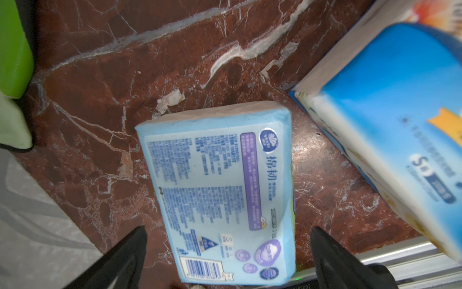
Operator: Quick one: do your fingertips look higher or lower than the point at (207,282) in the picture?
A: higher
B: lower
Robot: A
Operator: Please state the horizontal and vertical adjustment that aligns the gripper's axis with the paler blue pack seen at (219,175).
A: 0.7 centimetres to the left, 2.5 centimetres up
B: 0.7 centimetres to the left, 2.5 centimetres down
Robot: A
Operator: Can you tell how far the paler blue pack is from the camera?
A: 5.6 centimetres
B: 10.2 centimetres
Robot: B
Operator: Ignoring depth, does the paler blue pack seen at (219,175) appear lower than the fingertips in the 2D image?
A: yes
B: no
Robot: B
